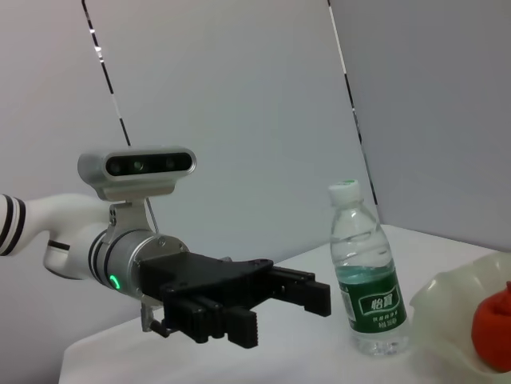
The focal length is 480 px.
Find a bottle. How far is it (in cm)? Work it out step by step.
Location: (366, 276)
Edge pixels: (342, 182), (388, 355)
Apparent size = sqrt((388 - 342)**2 + (355 - 182)**2) = 179 px
Real size ~ 18.1 cm
Distance = focal length * real size / apparent size = 480 * 18.1 / 179 = 48.5 cm
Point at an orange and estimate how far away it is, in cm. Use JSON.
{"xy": [494, 324], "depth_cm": 41.0}
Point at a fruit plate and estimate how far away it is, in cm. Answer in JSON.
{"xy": [455, 313], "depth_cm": 48.3}
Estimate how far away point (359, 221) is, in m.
0.48
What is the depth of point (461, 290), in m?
0.50
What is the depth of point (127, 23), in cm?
78.4
